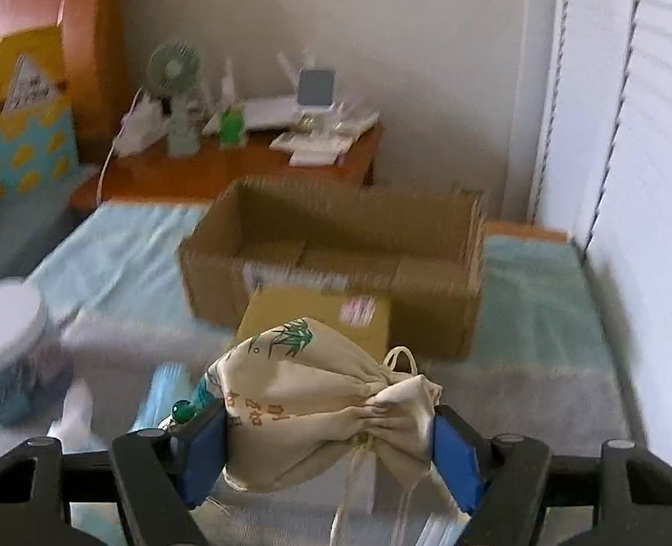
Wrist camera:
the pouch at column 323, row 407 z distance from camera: 13.3 centimetres
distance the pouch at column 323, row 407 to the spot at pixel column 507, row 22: 95.0 centimetres
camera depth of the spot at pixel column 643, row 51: 34.8 centimetres
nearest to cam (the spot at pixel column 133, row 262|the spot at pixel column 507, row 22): the spot at pixel column 133, row 262
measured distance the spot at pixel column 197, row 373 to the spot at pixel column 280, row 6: 83.2 centimetres
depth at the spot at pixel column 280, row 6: 92.1 centimetres
